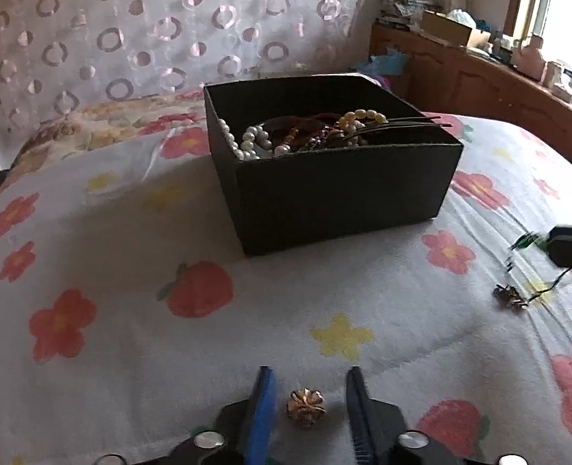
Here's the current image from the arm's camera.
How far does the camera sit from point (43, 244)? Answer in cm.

18.5cm

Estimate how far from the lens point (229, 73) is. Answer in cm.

183.5cm

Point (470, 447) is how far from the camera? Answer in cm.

9.7cm

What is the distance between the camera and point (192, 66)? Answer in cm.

172.1cm

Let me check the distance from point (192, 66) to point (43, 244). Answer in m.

1.863m

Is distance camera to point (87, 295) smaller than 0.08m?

no

